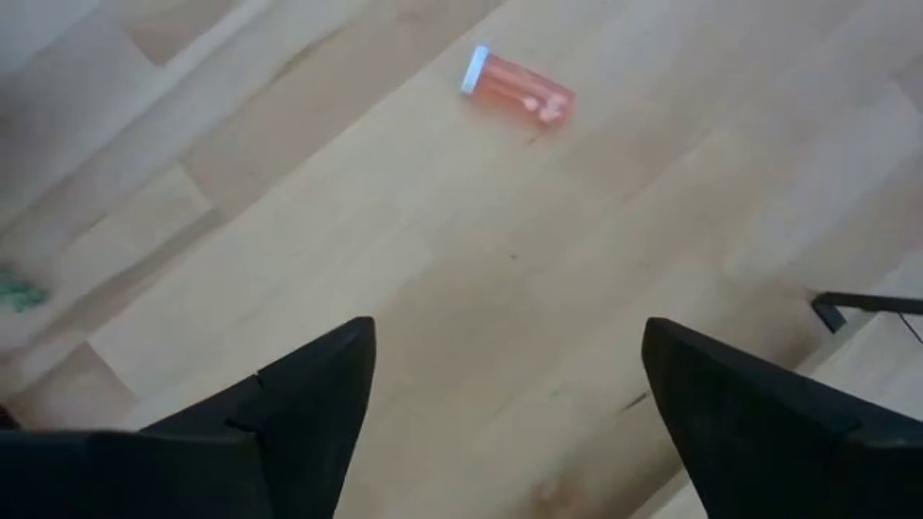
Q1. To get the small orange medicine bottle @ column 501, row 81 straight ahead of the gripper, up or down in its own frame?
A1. Up.

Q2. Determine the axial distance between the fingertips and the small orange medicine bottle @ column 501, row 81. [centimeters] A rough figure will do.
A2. 20 cm.

